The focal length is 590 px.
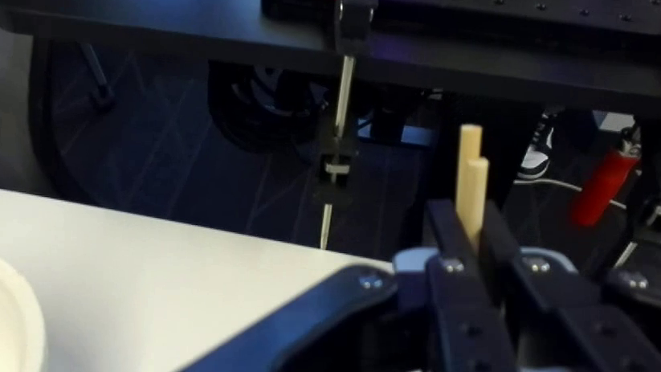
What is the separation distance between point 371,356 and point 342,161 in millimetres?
216

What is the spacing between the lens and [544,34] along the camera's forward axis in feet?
1.099

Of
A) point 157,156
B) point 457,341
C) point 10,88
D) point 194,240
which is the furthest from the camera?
point 157,156

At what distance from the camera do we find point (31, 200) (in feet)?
1.319

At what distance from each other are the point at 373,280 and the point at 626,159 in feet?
1.168

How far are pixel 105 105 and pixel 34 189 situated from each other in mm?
1115

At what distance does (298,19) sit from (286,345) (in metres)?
0.260

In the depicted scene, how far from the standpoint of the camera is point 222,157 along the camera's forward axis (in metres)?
1.538

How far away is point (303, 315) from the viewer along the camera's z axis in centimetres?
11.0

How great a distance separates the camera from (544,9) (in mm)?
340

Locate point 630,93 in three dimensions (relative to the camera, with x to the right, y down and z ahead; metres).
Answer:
(0.162, -0.050, 0.312)

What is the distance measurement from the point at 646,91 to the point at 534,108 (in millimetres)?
117

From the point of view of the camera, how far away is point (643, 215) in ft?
1.117

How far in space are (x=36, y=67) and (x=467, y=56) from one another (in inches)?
15.99

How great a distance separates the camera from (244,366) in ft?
0.316

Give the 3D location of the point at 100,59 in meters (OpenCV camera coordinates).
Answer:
(-0.689, -0.382, 1.790)

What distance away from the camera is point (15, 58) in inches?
22.57

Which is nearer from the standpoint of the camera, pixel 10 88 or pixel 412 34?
pixel 412 34

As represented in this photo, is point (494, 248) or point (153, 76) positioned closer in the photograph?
point (494, 248)

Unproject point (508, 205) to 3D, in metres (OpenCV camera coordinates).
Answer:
(0.442, 0.048, 1.446)

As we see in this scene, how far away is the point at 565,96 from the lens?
31.7 cm

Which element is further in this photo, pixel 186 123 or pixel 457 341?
pixel 186 123

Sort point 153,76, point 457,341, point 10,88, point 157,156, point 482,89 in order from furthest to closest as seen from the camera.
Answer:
point 153,76 → point 157,156 → point 10,88 → point 482,89 → point 457,341
